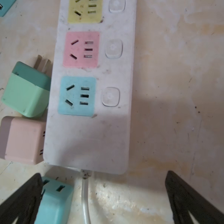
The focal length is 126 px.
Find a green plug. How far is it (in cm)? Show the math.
Position in the image: (27, 91)
Edges: (20, 113), (36, 69)
Span in pixels = sqrt((36 - 20)^2 + (113 - 69)^2) = 47 px
True span ≈ 4.5 cm
Distance from the camera = focal length * true span / span in pixels = 126 * 4.5 / 47 = 12.1 cm
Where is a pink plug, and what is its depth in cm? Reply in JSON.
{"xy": [22, 139], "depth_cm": 11.9}
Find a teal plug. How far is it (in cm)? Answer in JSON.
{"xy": [54, 201], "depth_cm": 11.6}
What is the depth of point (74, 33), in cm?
12.3
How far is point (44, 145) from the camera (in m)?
0.115
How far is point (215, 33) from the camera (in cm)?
13.2
